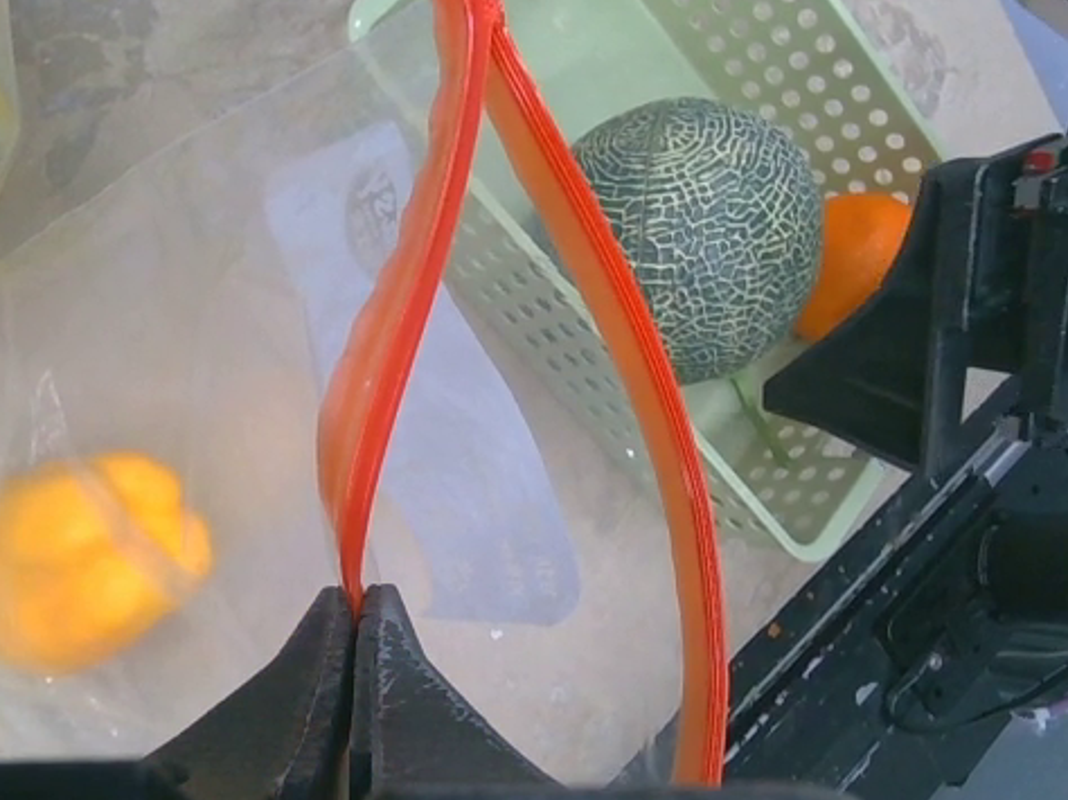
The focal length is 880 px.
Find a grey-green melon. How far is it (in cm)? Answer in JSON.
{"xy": [704, 188], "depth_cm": 31.8}
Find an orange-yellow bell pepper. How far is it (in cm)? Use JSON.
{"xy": [68, 560], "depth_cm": 27.5}
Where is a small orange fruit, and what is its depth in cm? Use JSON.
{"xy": [864, 224], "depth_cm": 41.8}
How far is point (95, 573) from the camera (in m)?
0.28
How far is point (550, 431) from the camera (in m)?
0.42
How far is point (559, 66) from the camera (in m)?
0.44
